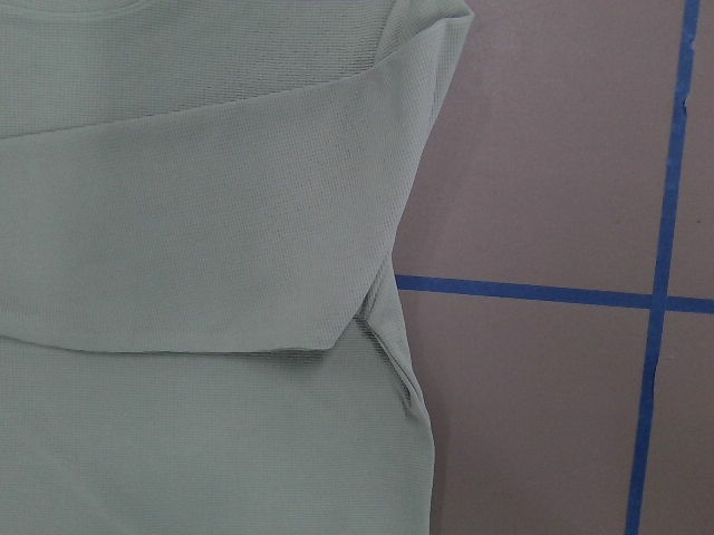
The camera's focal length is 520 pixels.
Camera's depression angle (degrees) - 88 degrees
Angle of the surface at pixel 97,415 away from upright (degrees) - 88 degrees
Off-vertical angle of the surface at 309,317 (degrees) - 63 degrees
